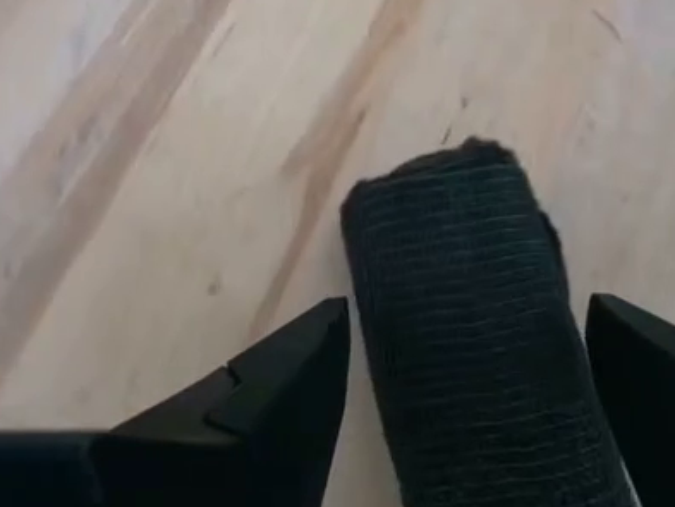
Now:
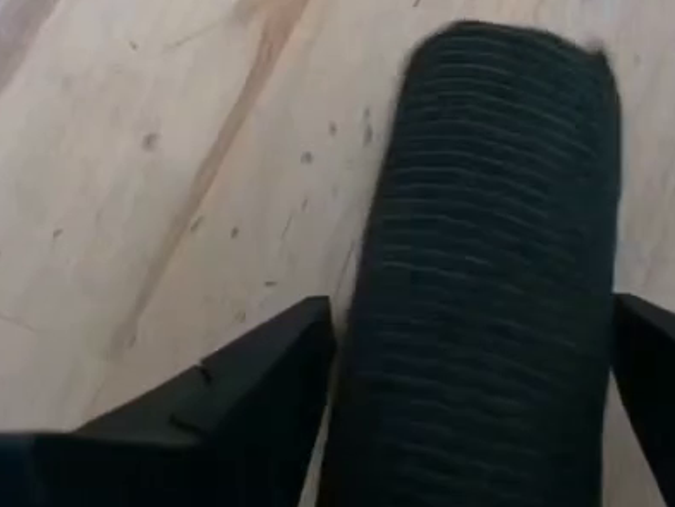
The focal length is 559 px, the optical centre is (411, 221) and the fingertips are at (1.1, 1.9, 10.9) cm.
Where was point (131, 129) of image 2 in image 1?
[198, 279]
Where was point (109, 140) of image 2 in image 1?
[179, 289]
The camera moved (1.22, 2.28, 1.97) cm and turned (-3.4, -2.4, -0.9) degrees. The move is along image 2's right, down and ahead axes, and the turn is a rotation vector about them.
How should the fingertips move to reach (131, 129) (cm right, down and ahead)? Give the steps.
In image 1: (198, 279)
Lens distortion: small
With the camera's turn undone = (198, 279) rotated by (3.4, 2.4, 0.9) degrees = (225, 242)
Shift in y = 242 - 129 = 113 px
Pixels from centre = 242 - 221 = 21 px
Depth = (focal length * move down - pixels from centre * move ahead) / shift = (559 * 2.28 - 21 * 1.97) / 113 = (1274.52 - 41.37) / 113 = 1233.15 / 113 = 10.9 cm
Right of the camera = (x - centre x) * depth / focal length = (131 - 411) * 10.9 / 559 = -5.5 cm
Down from the camera = (y - centre y) * depth / focal length = (129 - 221) * 10.9 / 559 = -1.8 cm
Offset = (right, down, depth) - fingertips = (-5.5, -1.8, 10.9) - (1.1, 1.9, 10.9) = (-6.6, -3.7, 0.0) cm
Between the fingers? no
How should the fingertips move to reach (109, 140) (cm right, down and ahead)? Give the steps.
In image 1: (179, 289)
Lens distortion: small
With the camera's turn undone = (179, 289) rotated by (3.4, 2.4, 0.9) degrees = (206, 251)
Shift in y = 251 - 140 = 111 px
Pixels from centre = 251 - 221 = 30 px
Depth = (focal length * move down - pixels from centre * move ahead) / shift = (559 * 2.28 - 30 * 1.97) / 111 = (1274.52 - 59.1) / 111 = 1215.42 / 111 = 10.9 cm
Right of the camera = (x - centre x) * depth / focal length = (109 - 411) * 10.9 / 559 = -5.9 cm
Down from the camera = (y - centre y) * depth / focal length = (140 - 221) * 10.9 / 559 = -1.6 cm
Offset = (right, down, depth) - fingertips = (-5.9, -1.6, 10.9) - (1.1, 1.9, 10.9) = (-7.0, -3.5, 0.0) cm
Between the fingers? no
